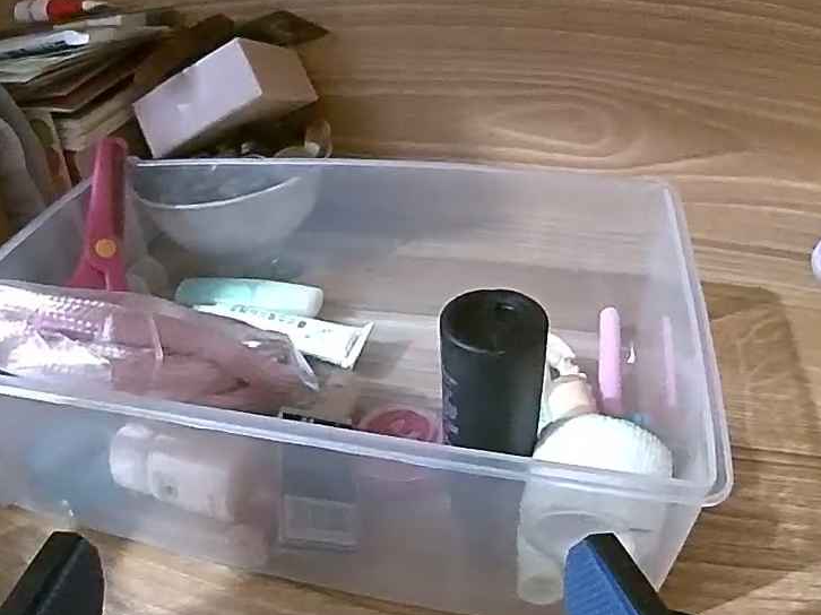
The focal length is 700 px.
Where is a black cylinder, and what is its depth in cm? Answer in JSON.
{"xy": [490, 331], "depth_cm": 16.0}
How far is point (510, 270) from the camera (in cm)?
29.0
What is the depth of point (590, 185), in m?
0.25
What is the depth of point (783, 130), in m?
0.29
